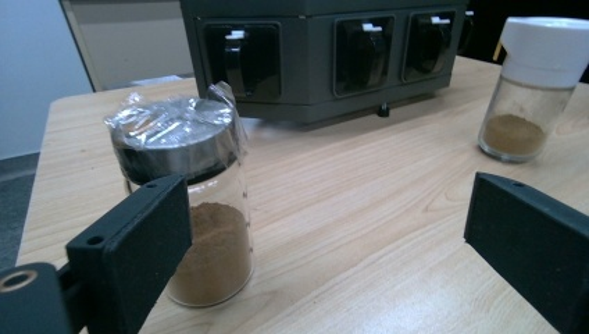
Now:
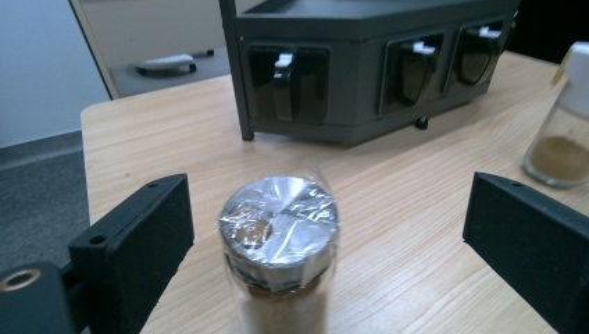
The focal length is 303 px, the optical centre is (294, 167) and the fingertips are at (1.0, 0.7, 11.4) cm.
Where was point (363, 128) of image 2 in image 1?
[319, 107]
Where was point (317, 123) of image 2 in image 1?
[273, 102]
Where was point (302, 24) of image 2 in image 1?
[252, 2]
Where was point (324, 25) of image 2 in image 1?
[273, 2]
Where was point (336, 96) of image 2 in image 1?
[290, 74]
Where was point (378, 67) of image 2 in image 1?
[329, 45]
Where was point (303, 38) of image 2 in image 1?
[254, 15]
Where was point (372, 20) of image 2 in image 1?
out of view
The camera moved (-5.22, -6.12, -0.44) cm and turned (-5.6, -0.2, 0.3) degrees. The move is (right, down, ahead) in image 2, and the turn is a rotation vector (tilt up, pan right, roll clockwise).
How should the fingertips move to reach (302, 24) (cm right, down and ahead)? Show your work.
In image 1: (252, 2)
Lens distortion: small
Without the rotation = (252, 2) rotated by (5.6, 0.2, -0.3) degrees = (250, -38)
Disparity in y = -38 - 24 = -62 px
Pixels from centre = -38 - 167 = -205 px
Depth = (focal length · move down - pixels from centre · move ahead) / disparity = (303 · (-6.12) - (-205) · (-0.44)) / (-62) = (-1854.36 - 90.2) / (-62) = -1944.56 / (-62) = 31.4 cm
Right of the camera = (x - centre x) · depth / focal length = (302 - 294) · 31.4 / 303 = 0.8 cm
Down from the camera = (y - centre y) · depth / focal length = (24 - 167) · 31.4 / 303 = -14.8 cm
Offset = (right, down, depth) - fingertips = (0.8, -14.8, 31.4) - (1.0, 0.7, 11.4) = (-0.2, -15.5, 20.0) cm
Is that point where the fingertips would close? no
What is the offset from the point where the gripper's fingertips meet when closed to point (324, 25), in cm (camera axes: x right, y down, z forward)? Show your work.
In image 1: (273, 2)
Lens distortion: small
Without the rotation = (273, 2) rotated by (5.6, 0.2, -0.3) degrees = (272, -39)
Disparity in y = -39 - 25 = -64 px
Pixels from centre = -39 - 167 = -206 px
Depth = (focal length · move down - pixels from centre · move ahead) / disparity = (303 · (-6.12) - (-206) · (-0.44)) / (-64) = (-1854.36 - 90.64) / (-64) = -1945 / (-64) = 30.4 cm
Right of the camera = (x - centre x) · depth / focal length = (324 - 294) · 30.4 / 303 = 3.0 cm
Down from the camera = (y - centre y) · depth / focal length = (25 - 167) · 30.4 / 303 = -14.2 cm
Offset = (right, down, depth) - fingertips = (3.0, -14.2, 30.4) - (1.0, 0.7, 11.4) = (2.0, -14.9, 19.0) cm
Is that point where the fingertips would close? no
